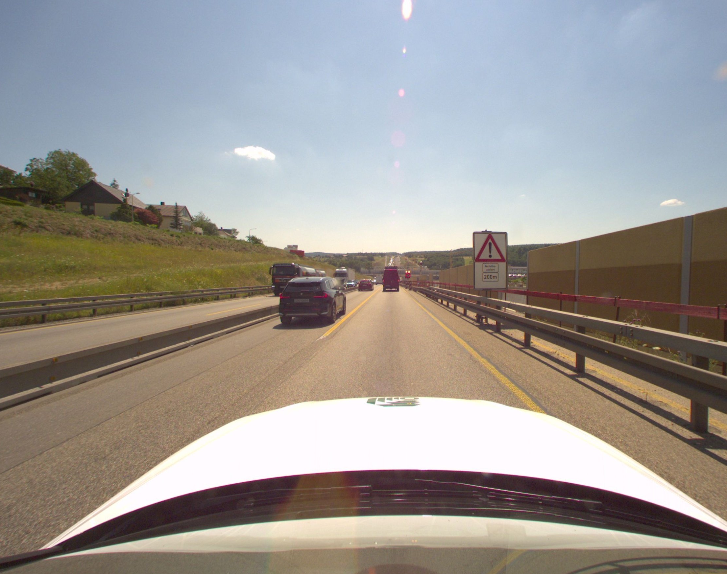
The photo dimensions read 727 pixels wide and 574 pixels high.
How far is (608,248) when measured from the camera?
10945 millimetres

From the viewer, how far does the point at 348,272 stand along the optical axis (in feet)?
226

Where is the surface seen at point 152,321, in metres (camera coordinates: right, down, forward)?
(-8.21, 1.31, 13.34)

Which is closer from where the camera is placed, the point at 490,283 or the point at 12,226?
the point at 490,283

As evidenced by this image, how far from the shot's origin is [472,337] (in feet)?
26.3

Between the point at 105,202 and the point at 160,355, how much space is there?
8032 cm

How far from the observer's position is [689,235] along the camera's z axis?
7734mm

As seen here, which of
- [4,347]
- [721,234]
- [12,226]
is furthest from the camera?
[12,226]

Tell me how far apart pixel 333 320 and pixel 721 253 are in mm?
10579

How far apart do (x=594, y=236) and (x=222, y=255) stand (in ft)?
207

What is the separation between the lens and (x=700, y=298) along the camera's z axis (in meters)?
7.47

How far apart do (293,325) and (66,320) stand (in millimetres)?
9724

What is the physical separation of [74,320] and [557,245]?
68.7 feet

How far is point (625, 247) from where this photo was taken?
10.1 metres

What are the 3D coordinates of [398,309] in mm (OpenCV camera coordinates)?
(1744, 1081, 15342)

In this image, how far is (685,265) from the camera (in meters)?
7.87

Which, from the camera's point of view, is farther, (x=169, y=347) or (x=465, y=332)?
(x=465, y=332)

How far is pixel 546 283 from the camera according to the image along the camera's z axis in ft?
51.0

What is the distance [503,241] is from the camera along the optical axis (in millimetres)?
10850

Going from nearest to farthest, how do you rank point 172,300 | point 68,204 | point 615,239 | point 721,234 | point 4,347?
point 721,234, point 4,347, point 615,239, point 172,300, point 68,204

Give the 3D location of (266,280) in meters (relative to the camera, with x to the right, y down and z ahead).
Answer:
(-13.67, -0.95, 47.14)

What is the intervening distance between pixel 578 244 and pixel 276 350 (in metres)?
12.8

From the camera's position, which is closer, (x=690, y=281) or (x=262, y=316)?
(x=690, y=281)
